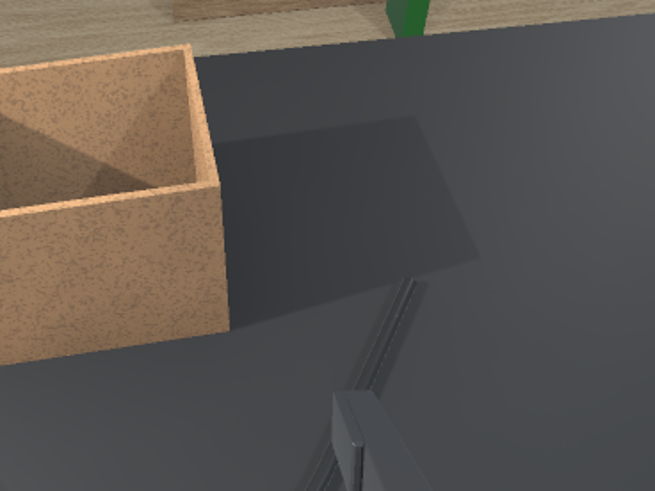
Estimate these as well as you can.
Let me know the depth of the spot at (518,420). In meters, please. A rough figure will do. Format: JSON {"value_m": 0.28}
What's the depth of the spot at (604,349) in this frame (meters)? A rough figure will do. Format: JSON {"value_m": 0.30}
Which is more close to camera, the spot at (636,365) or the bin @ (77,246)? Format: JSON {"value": "bin @ (77,246)"}
